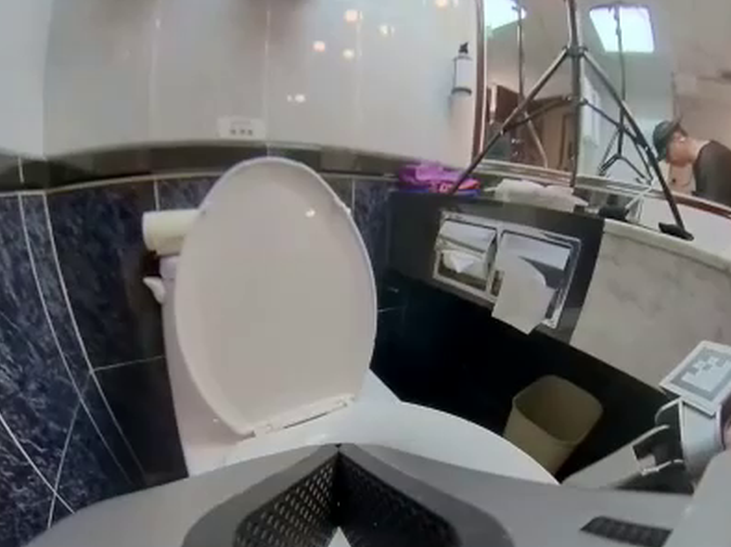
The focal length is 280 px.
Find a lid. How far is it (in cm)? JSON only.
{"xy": [275, 293], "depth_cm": 45.6}
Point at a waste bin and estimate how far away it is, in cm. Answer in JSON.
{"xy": [551, 418], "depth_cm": 71.4}
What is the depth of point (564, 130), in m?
0.71
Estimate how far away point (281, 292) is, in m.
0.46
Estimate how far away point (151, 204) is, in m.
0.49
